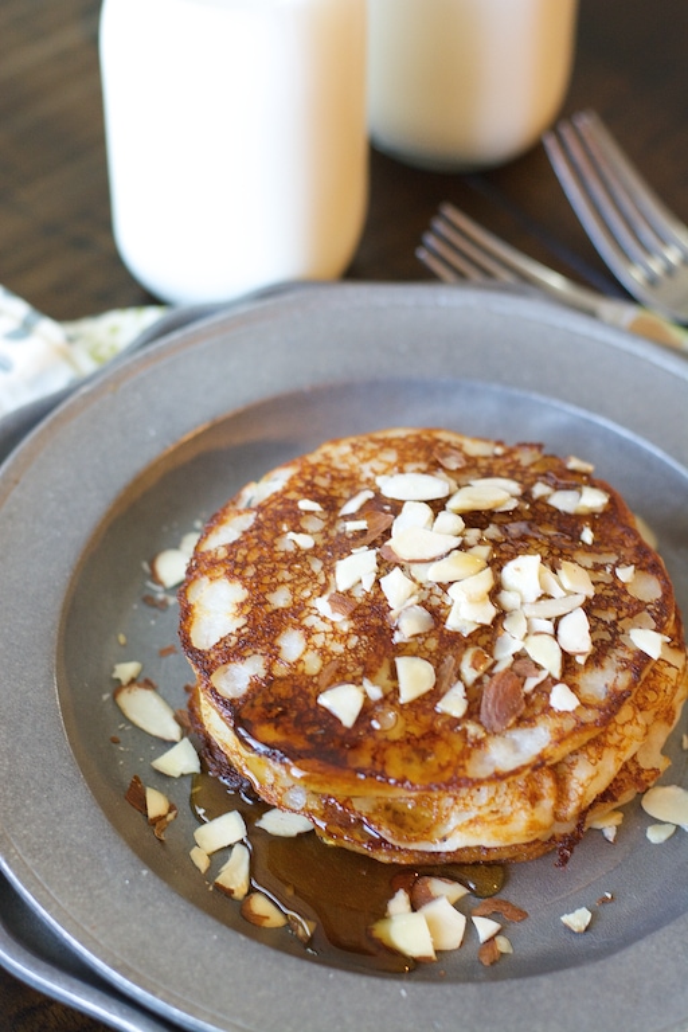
Given 70cm, is the top pancake at x=422, y=610 nearer the camera than that?
[A] No
[B] Yes
Answer: [B]
Given 20cm, is the sliced almond at x=148, y=710 nearer the camera than that?
[A] No
[B] Yes
Answer: [A]
Given 99cm, is point x=74, y=315 nearer the camera than that?
[A] No
[B] Yes
Answer: [B]
Given 100cm, is point x=39, y=620 nearer the camera than that?
[A] Yes
[B] No
Answer: [A]
